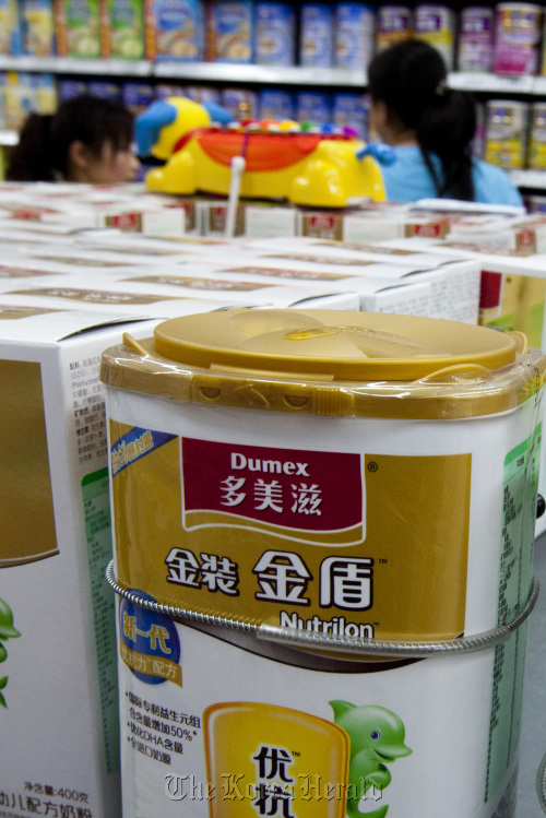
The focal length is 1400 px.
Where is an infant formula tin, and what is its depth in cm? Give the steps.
Pixel: (507, 133)
Endpoints: (507, 99), (507, 167)
Size in pixels = 167 - 99 = 68 px
Physical size ≈ 15.5 cm
Depth = focal length * physical size / size in pixels = 1400 * 15.5 / 68 = 319.1 cm
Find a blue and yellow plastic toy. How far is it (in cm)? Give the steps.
Pixel: (262, 156)
Endpoints: (135, 137), (382, 180)
Size in pixels = sqrt((382 - 135)^2 + (180 - 137)^2) = 251 px
Physical size ≈ 41.6 cm
Depth = focal length * physical size / size in pixels = 1400 * 41.6 / 251 = 232.0 cm
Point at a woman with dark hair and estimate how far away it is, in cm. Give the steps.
Pixel: (429, 131)
Endpoints: (383, 50), (471, 201)
Size in pixels = sqrt((471 - 383)^2 + (201 - 50)^2) = 175 px
Physical size ≈ 36.5 cm
Depth = focal length * physical size / size in pixels = 1400 * 36.5 / 175 = 292.0 cm
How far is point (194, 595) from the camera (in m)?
1.333
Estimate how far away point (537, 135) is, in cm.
317.7
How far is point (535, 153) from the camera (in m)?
3.193
